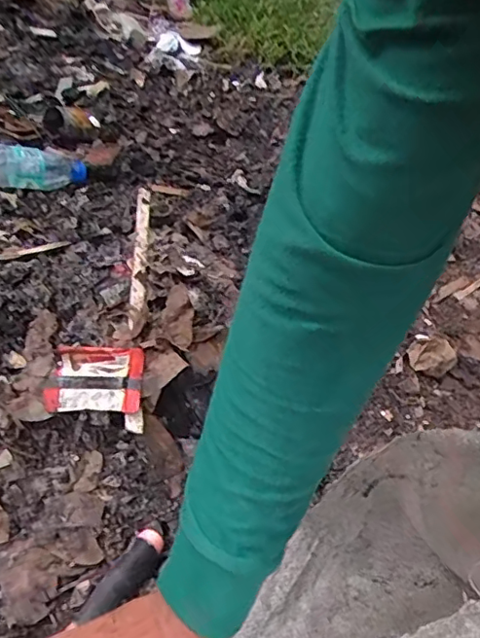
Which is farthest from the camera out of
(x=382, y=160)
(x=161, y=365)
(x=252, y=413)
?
(x=161, y=365)

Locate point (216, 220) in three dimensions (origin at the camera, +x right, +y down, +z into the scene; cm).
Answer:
(-3.8, -16.5, 98.0)

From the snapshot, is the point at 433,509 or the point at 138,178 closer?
the point at 433,509

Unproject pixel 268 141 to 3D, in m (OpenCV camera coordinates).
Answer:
(0.067, -0.410, 1.353)

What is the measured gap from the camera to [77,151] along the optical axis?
1.107 metres

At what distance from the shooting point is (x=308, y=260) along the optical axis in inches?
11.39

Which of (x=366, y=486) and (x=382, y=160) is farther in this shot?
(x=366, y=486)

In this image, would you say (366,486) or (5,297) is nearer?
(366,486)

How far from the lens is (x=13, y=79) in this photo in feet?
4.600

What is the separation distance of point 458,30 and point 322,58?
8.7 cm

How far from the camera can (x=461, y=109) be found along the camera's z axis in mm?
238

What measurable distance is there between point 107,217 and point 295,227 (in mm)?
700

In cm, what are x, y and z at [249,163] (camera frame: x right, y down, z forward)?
(2.2, -32.4, 122.4)

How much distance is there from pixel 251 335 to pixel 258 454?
0.073 meters

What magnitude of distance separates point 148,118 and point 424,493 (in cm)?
110.1

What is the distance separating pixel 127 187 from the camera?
103.4cm

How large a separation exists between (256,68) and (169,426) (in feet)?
4.233

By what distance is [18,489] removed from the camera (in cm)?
60.8

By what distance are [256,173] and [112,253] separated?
41.7cm

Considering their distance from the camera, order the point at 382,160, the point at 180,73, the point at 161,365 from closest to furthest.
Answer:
1. the point at 382,160
2. the point at 161,365
3. the point at 180,73

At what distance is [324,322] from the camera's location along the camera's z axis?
12.12 inches

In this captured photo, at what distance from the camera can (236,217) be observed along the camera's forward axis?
1.000m

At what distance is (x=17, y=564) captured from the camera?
0.575m
